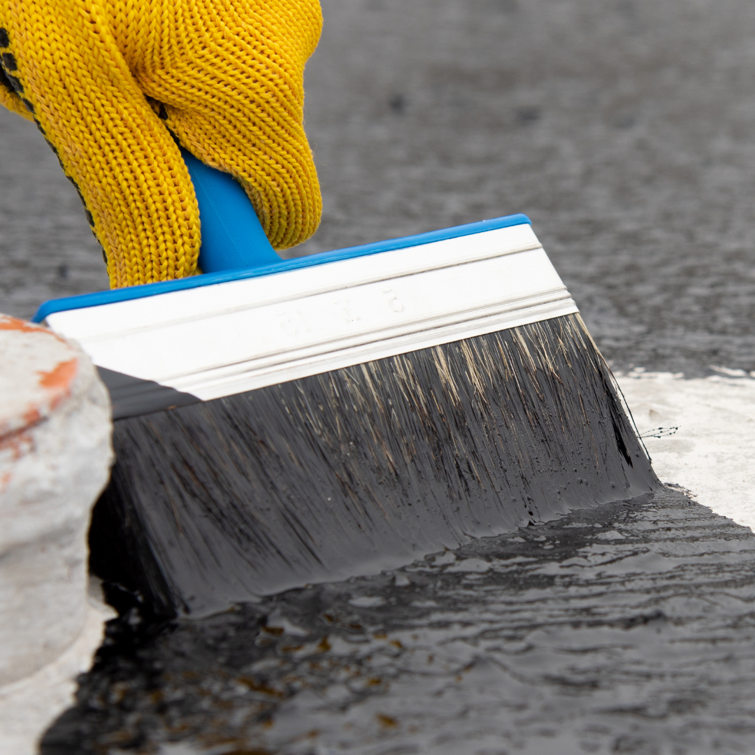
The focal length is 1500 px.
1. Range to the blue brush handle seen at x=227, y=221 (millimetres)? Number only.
435
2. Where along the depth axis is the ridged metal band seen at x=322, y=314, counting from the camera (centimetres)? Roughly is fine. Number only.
41
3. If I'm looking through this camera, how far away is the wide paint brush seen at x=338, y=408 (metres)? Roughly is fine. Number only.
0.40
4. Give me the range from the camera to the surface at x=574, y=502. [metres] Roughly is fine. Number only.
0.43
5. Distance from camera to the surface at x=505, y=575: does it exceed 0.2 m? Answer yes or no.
yes
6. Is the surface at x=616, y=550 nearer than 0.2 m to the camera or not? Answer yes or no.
no
